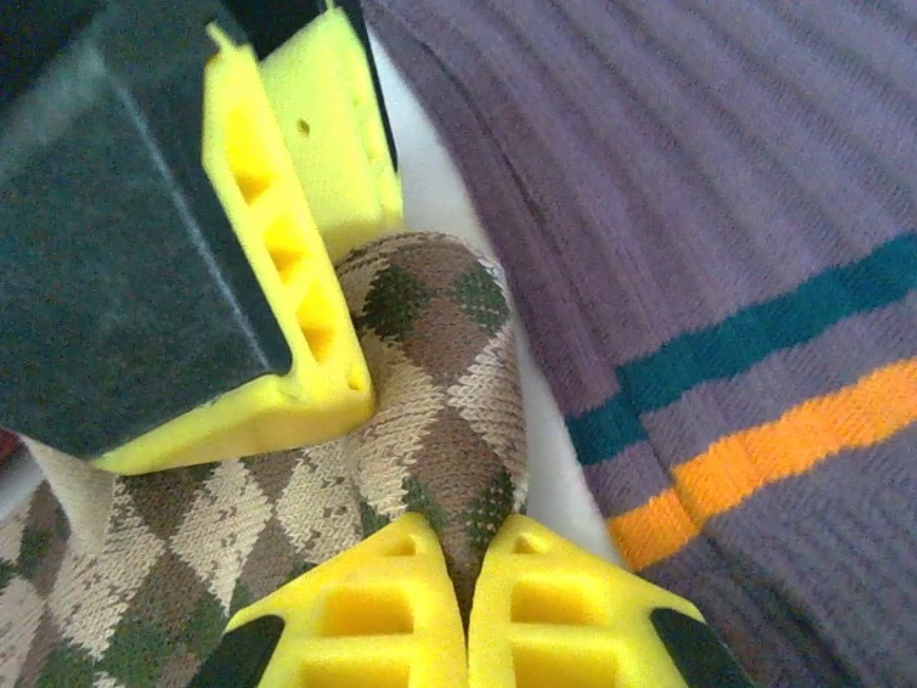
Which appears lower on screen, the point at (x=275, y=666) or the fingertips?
The point at (x=275, y=666)

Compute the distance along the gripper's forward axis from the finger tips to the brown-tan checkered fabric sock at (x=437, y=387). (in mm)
About 10 millimeters

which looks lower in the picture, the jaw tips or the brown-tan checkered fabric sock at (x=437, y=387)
The jaw tips

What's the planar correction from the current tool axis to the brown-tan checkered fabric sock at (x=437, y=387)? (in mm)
5 millimeters left, then 26 millimeters up

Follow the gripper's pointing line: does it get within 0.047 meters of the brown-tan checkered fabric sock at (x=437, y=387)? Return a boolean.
True

